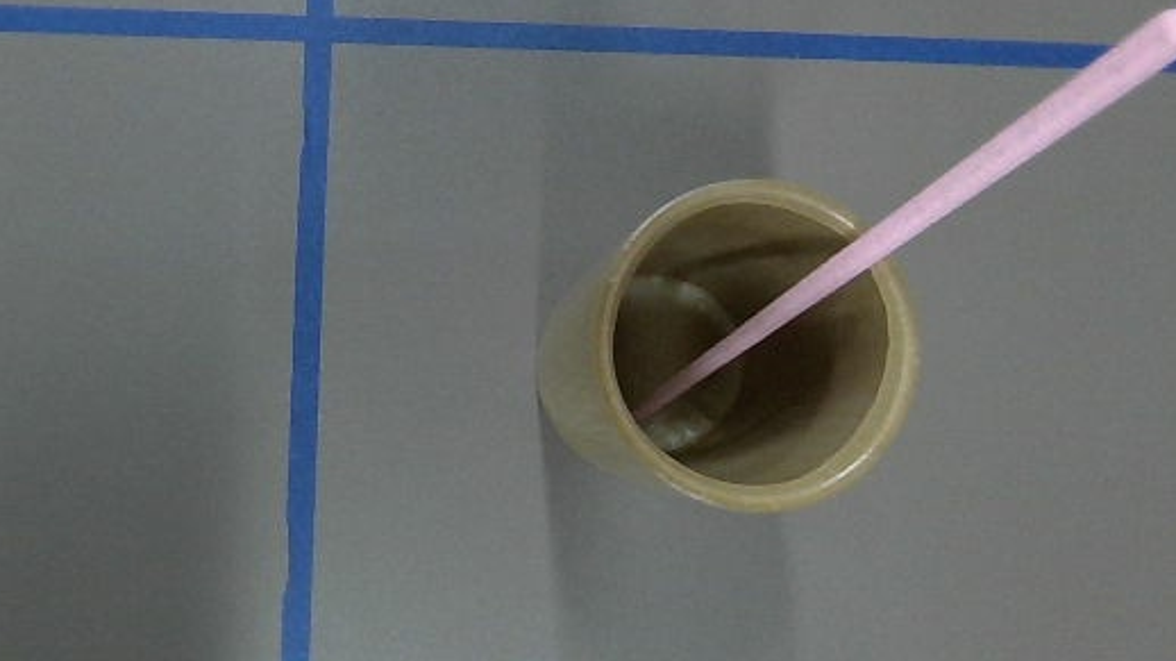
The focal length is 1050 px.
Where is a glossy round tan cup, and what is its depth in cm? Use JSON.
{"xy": [802, 414], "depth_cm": 30.1}
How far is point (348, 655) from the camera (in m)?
0.364
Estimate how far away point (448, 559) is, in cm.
36.9
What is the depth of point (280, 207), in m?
0.379
